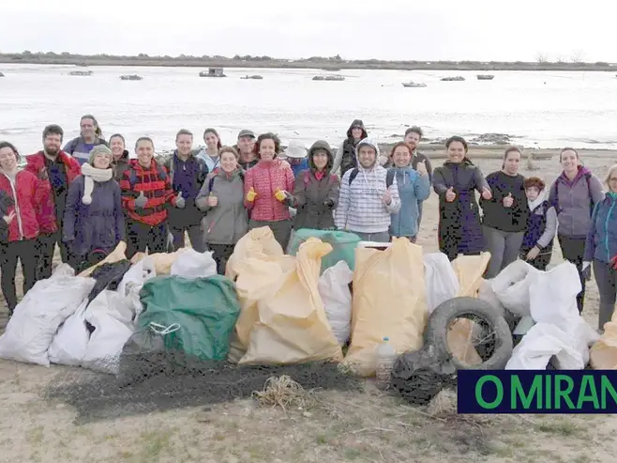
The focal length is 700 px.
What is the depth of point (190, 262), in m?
4.949
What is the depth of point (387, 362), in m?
4.191
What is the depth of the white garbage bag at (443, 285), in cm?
452.7
